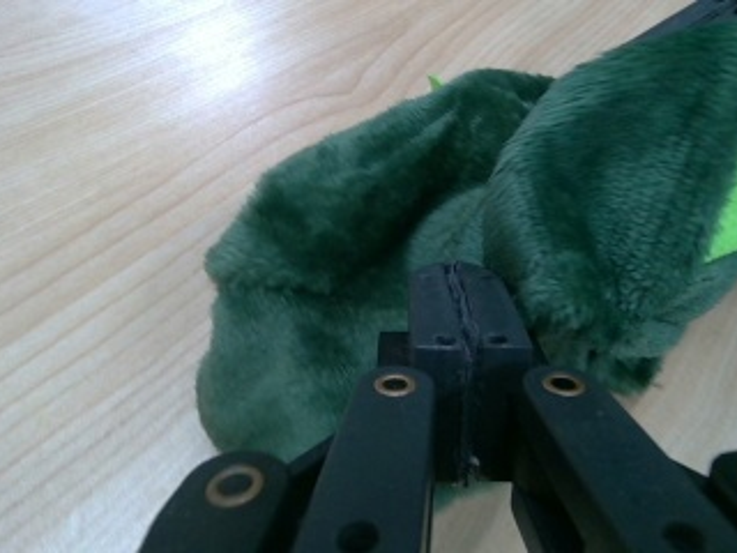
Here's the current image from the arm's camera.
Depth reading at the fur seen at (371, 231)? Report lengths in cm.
It's about 12.4 centimeters away.
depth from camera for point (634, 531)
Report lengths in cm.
Somewhere near 4.5 centimeters.
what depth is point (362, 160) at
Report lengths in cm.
I'd say 12.7 centimeters.
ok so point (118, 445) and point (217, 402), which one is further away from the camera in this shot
Point (118, 445) is further away.
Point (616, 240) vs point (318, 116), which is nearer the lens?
It's point (616, 240).
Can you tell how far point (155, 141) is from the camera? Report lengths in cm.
Its depth is about 20.6 centimeters.
